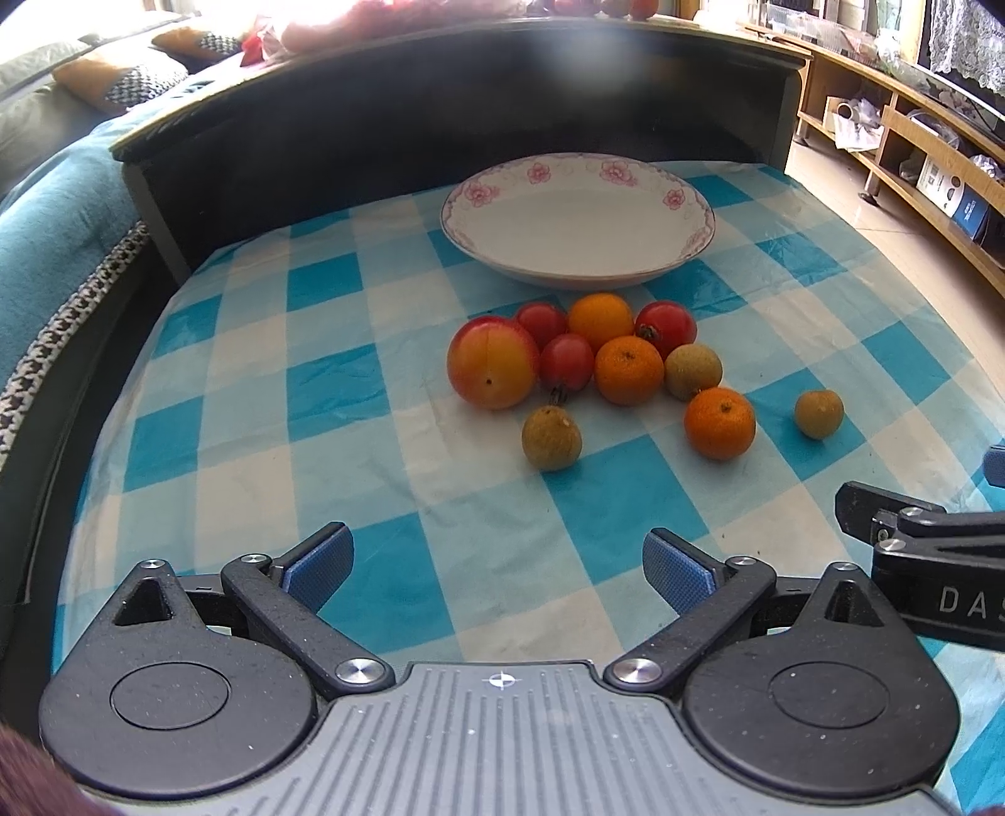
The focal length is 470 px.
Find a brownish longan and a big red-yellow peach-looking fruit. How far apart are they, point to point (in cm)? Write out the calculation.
Brownish longan: pixel (693, 371), depth ≈ 20.4 cm
Big red-yellow peach-looking fruit: pixel (494, 365), depth ≈ 20.0 cm
Offset in the image plane ≈ 9.2 cm
Depth offset = 20.4 − 20.0 = 0.4 cm
Straight-line distance = √(offset in the image plane² + depth offset²) = √(9.2² + 0.4²) = 9.2 cm
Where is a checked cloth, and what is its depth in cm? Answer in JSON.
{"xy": [252, 390], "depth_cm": 23.9}
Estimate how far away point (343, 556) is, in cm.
12.6
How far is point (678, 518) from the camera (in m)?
0.18
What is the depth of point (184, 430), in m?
0.22
